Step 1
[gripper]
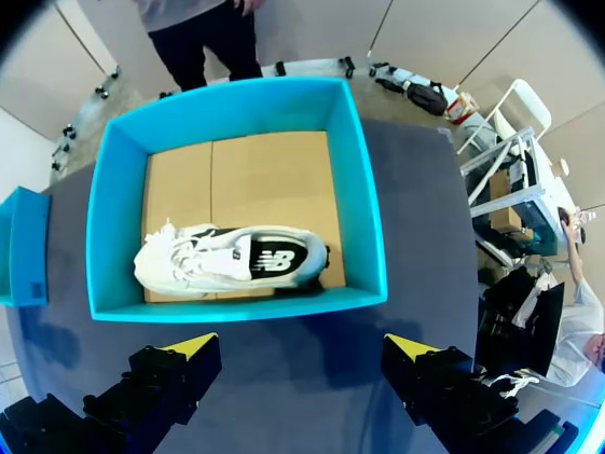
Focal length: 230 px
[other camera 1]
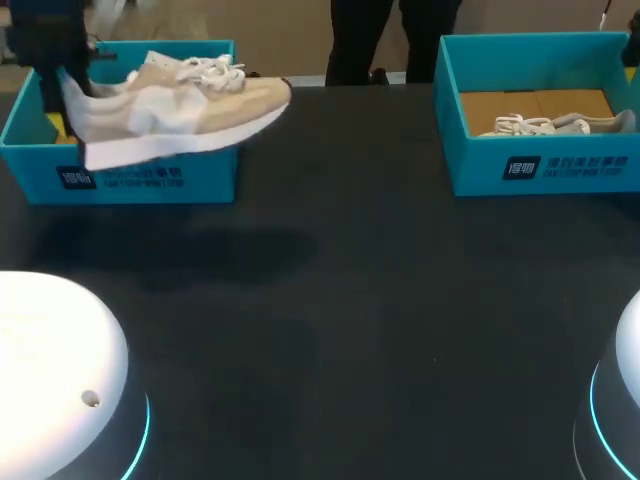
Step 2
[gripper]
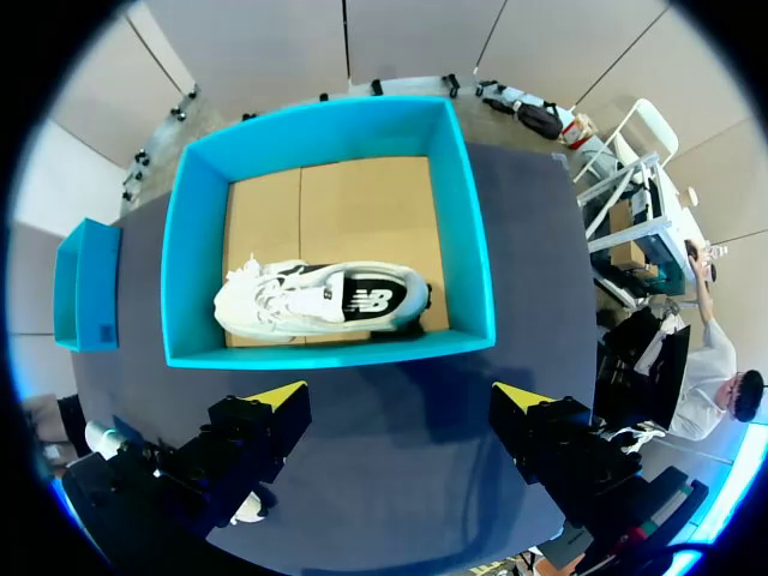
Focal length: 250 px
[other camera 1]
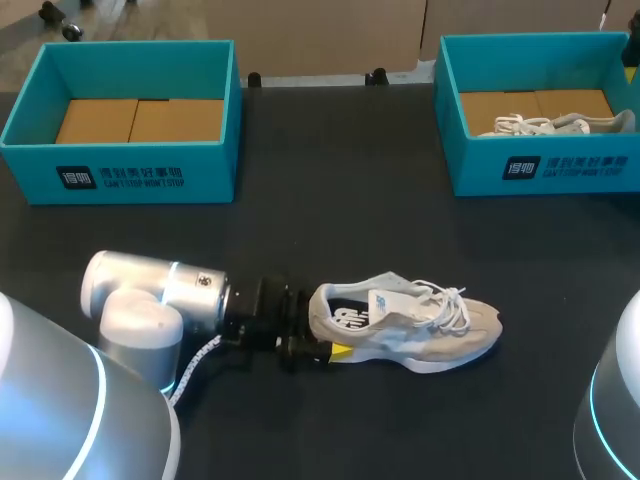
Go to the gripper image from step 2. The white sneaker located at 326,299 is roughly seven centimetres across.
